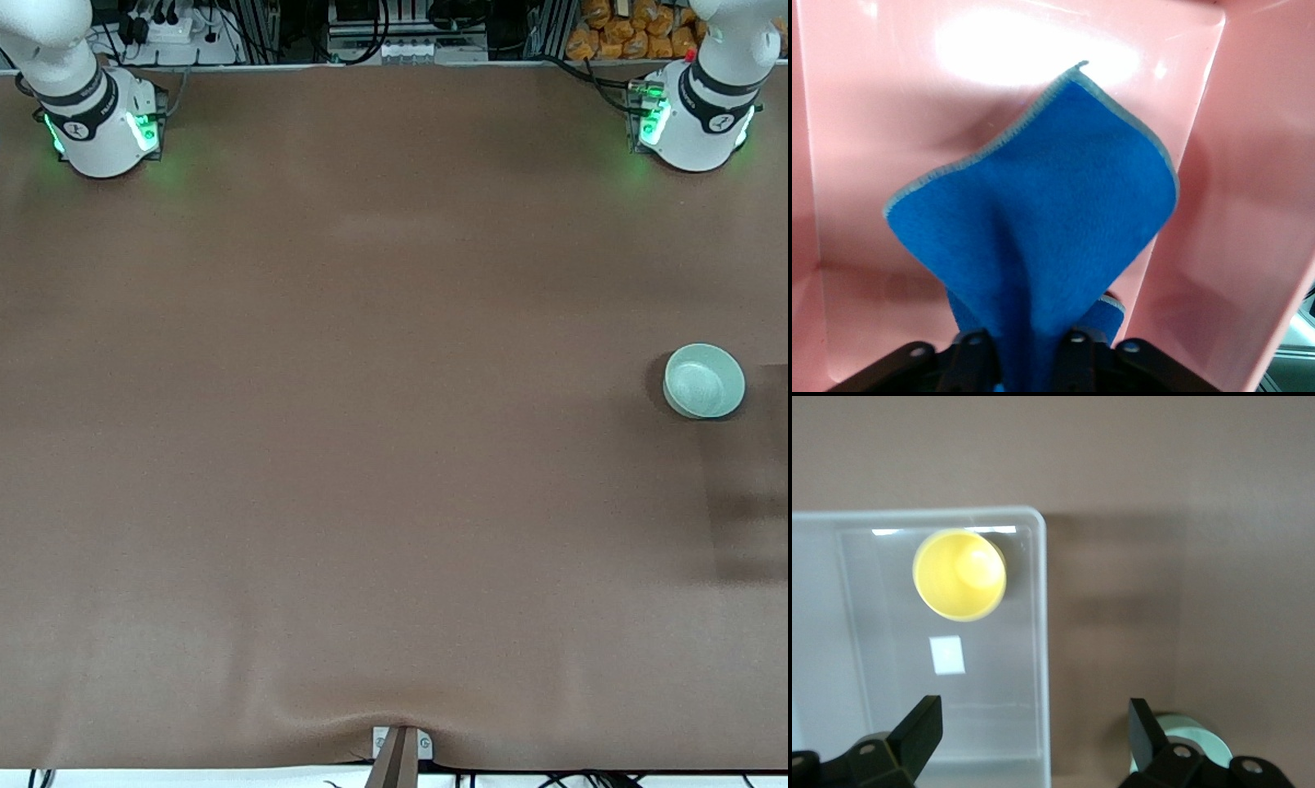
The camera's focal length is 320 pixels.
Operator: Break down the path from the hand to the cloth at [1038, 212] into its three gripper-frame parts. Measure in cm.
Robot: Right: 0.3cm, up: 5.5cm, back: 1.9cm.
